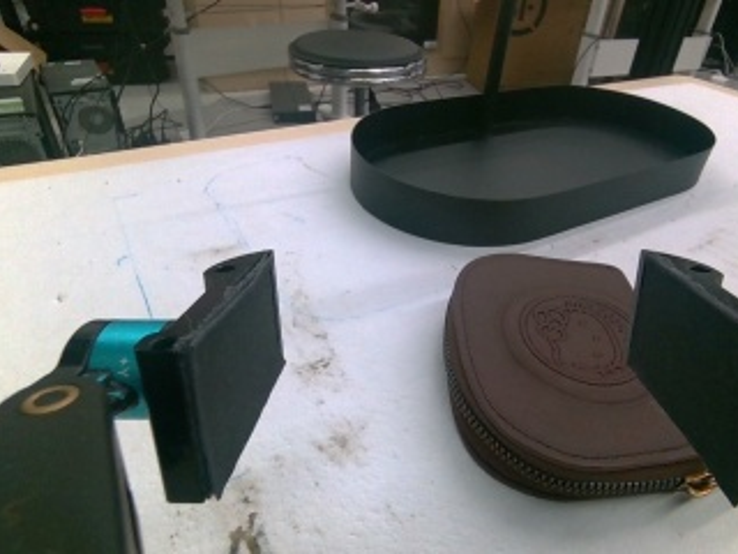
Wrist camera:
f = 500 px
> Given the surface at (264, 165) and the surface at (665, 294), return the one farther from the camera.
The surface at (264, 165).
> How much extra distance from the camera does the surface at (402, 250) have compared with the surface at (243, 386)? A rough figure will do.
0.18 m.
> From the camera's point of view, which is nearer: the surface at (448, 405) or the surface at (554, 65)?
The surface at (448, 405).
> What's the distance to the surface at (598, 354) from the camera position? A rough figure will do.
0.18 m.
> Distance, the surface at (402, 250) to the surface at (665, 294)? A rough figure will do.
0.19 m.
> Quick check: how far is the surface at (598, 354) from the surface at (448, 405)? A rough figure will do.
0.06 m.
